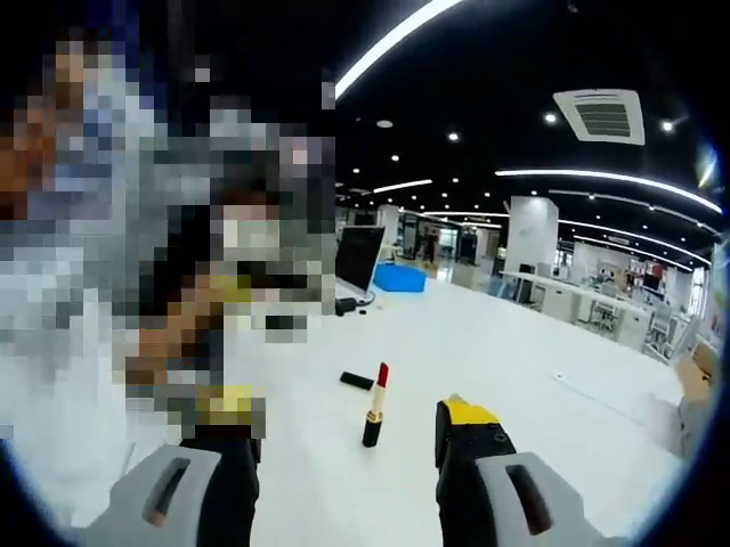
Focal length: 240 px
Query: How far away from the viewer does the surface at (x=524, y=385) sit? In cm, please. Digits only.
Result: 35
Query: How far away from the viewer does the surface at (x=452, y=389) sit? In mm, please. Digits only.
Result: 355
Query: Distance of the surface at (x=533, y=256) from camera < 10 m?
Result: Yes
